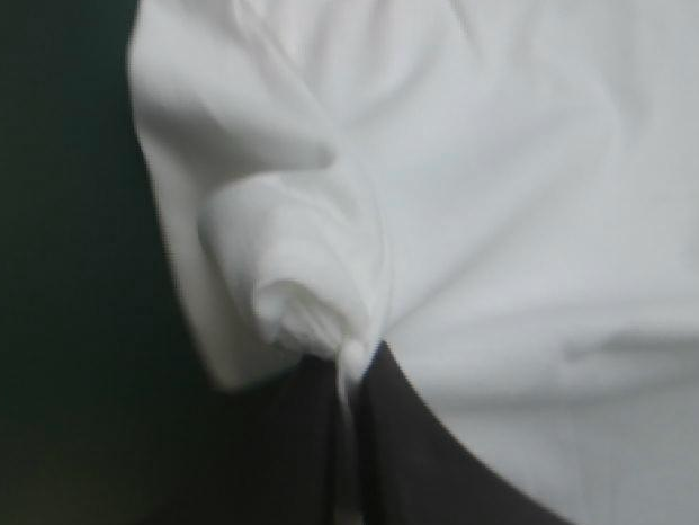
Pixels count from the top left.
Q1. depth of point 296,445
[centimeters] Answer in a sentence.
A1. Point 296,445 lies at roughly 7.9 cm from the camera.

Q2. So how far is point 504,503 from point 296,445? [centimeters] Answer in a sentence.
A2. Point 504,503 and point 296,445 sit about 2.8 cm from each other.

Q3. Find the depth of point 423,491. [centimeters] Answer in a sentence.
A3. Seen from the camera, point 423,491 lies at a depth of 6.7 cm.

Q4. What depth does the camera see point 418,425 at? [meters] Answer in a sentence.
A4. Seen from the camera, point 418,425 lies at a depth of 0.084 m.

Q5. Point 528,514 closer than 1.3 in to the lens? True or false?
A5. False.

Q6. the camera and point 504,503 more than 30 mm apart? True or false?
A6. True.

